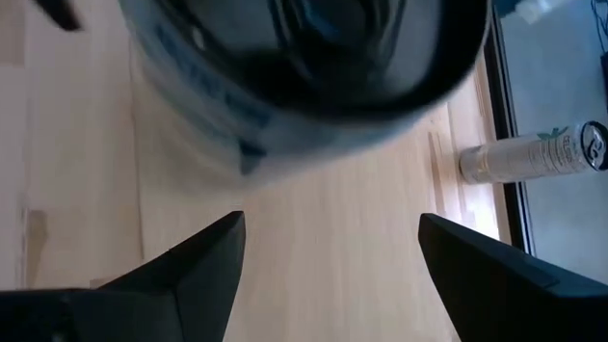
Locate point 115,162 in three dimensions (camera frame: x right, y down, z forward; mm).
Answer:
(-175, -8, 292)

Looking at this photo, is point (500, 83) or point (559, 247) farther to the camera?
point (559, 247)

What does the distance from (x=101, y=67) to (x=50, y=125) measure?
0.069m

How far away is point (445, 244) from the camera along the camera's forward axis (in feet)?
0.291

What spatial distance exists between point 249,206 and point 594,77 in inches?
118.38

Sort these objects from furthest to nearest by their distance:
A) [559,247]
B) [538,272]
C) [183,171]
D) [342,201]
[559,247] > [342,201] > [183,171] > [538,272]

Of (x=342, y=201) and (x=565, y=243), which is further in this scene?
(x=565, y=243)

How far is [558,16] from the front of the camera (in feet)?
6.984

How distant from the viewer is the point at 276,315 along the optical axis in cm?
18.5

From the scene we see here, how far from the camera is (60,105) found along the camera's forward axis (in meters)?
0.282

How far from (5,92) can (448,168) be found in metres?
0.496

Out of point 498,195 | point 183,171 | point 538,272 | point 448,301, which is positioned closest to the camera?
point 538,272

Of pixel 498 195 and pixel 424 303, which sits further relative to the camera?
pixel 498 195

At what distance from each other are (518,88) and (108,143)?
2.234m

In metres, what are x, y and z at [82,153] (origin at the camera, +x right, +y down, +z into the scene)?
(-0.199, -0.016, 0.284)

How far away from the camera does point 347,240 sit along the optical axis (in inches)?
8.22

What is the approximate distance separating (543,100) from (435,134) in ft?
6.748

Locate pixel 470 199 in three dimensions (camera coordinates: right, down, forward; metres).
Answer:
(0.244, 0.042, 0.449)

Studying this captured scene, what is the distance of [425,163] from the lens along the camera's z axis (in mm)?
427

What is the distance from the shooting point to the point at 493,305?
0.229ft

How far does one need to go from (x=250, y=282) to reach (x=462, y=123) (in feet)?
1.353

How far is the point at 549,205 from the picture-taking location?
1807mm

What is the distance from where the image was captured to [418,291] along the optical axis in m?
0.225
